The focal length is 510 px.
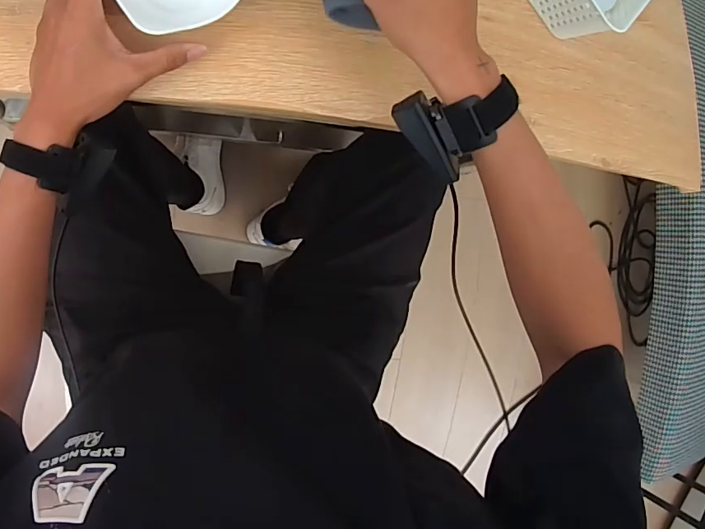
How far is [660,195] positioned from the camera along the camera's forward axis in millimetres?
1245

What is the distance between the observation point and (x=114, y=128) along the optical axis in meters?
0.538

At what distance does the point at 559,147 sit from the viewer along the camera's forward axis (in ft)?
1.674

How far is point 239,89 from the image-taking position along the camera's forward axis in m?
0.396

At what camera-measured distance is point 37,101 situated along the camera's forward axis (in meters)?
0.303

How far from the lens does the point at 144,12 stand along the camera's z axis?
1.082 ft

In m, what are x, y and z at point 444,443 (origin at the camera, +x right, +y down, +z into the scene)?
(0.270, 0.472, 1.293)

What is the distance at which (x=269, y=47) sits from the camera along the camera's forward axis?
0.394 m

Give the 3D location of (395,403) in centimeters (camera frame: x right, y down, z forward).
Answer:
(12.2, 34.4, 124.5)

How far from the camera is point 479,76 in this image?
324mm

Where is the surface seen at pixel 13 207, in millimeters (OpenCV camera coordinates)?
(-237, -38, 300)

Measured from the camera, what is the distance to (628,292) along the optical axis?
153.8 centimetres
